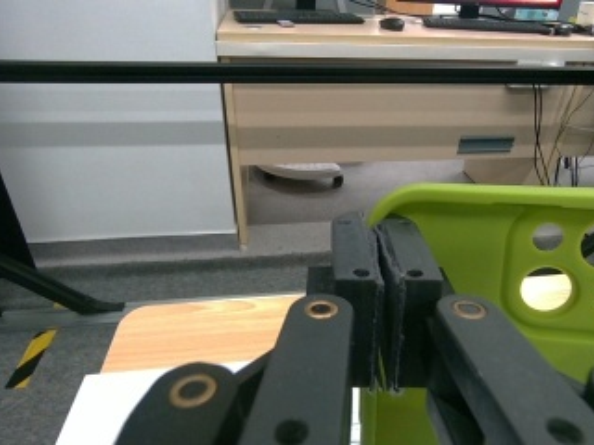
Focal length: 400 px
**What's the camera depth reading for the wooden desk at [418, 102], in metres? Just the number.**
1.33

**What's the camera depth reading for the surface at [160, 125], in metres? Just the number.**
1.27

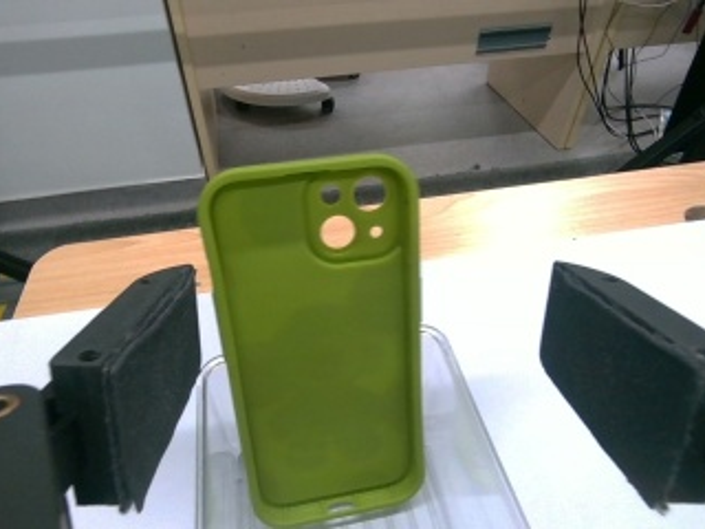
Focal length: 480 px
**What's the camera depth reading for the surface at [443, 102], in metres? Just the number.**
1.93

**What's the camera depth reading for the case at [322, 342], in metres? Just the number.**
0.19

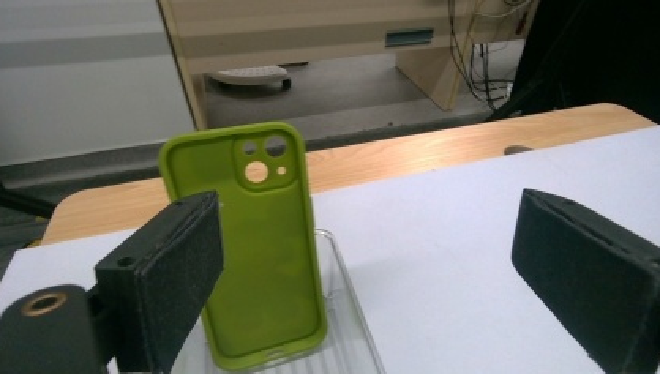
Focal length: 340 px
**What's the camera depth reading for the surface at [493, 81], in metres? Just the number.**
1.78

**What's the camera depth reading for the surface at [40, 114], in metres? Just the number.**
1.18

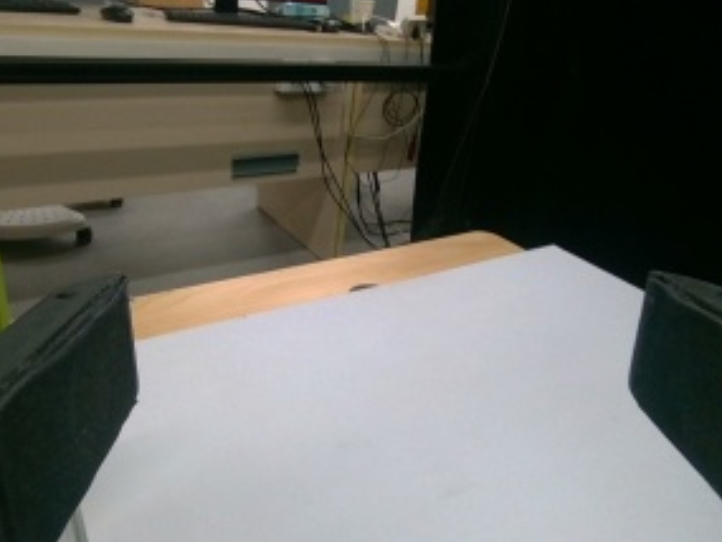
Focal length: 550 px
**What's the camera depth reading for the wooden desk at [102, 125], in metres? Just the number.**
1.30

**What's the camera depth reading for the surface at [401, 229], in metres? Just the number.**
2.14

